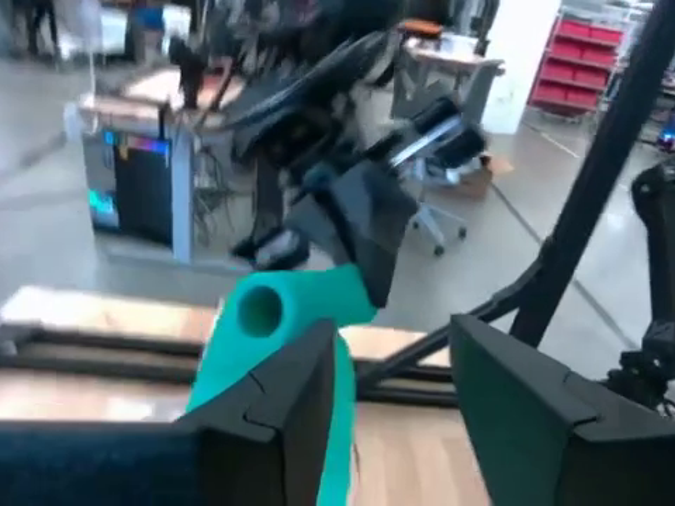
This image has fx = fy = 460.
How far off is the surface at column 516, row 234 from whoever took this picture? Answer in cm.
around 337.6cm
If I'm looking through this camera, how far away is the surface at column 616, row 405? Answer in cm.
around 6.2cm
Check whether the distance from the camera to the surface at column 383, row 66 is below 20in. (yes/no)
yes
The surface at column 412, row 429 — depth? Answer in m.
around 0.646m
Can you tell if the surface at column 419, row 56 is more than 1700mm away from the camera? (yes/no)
yes
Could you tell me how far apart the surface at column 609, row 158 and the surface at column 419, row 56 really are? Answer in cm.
around 373.1cm
